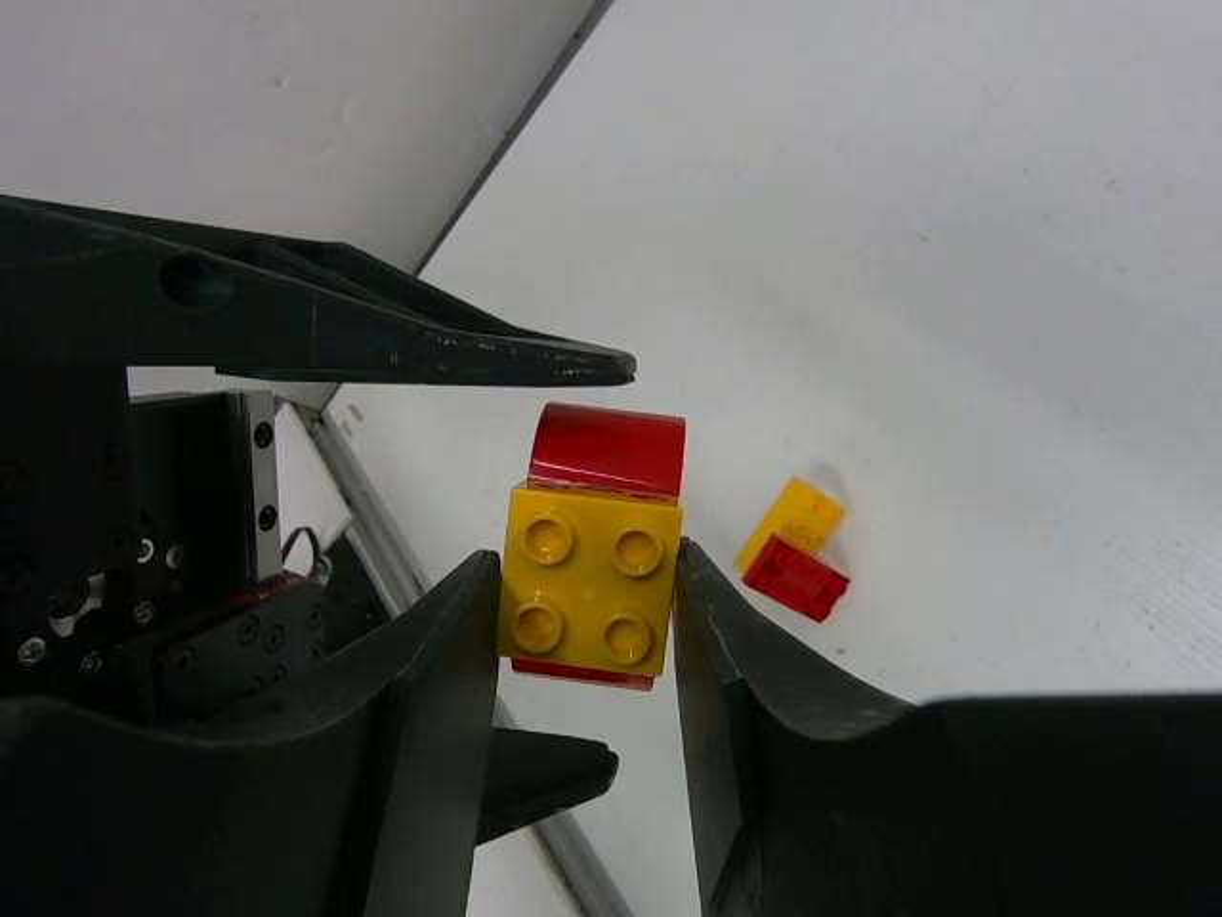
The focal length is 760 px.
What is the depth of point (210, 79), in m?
0.604
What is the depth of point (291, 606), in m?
0.181
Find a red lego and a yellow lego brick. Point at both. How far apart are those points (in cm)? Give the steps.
Red lego: pixel (787, 574), depth: about 41.3 cm
Yellow lego brick: pixel (587, 572), depth: about 13.6 cm
Offset across the image: about 10.7 cm
Depth offset = 41.3 - 13.6 = 27.7 cm
Straight-line distance = sqrt(offset across the image^2 + depth offset^2) = sqrt(10.7^2 + 27.7^2) = 29.7 cm
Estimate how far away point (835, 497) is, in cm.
44.9
